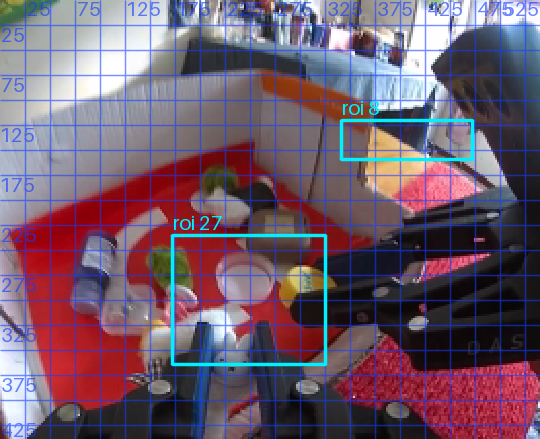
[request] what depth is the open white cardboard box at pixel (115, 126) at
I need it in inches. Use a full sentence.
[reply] By my estimate, the open white cardboard box at pixel (115, 126) is 8.1 inches from the camera.
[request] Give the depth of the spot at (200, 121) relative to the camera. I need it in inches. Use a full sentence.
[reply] The spot at (200, 121) has a depth from the camera of 10.1 inches.
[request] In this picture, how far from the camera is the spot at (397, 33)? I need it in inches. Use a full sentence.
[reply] The camera is separated from the spot at (397, 33) by 50.7 inches.
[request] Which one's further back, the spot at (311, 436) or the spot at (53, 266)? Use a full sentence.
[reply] Comparing the spot at (311, 436) with the spot at (53, 266), the object at greater depth is the spot at (53, 266).
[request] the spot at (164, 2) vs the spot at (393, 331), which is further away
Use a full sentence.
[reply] For the spot at (164, 2) versus the spot at (393, 331), the deeper object is the spot at (164, 2).
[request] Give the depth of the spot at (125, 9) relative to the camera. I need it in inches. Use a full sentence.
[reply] The z-distance from the camera to the spot at (125, 9) is 33.7 inches.
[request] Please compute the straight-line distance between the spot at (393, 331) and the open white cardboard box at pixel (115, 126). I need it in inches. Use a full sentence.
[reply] The 3D distance between the spot at (393, 331) and the open white cardboard box at pixel (115, 126) comes to 9.0 inches.
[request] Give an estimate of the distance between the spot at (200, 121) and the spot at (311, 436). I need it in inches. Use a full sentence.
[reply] As the crow flies, the spot at (200, 121) to the spot at (311, 436) is 10.0 inches.
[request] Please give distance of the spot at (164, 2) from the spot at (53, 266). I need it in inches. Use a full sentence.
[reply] The spot at (164, 2) and the spot at (53, 266) sit about 48.3 inches from each other.
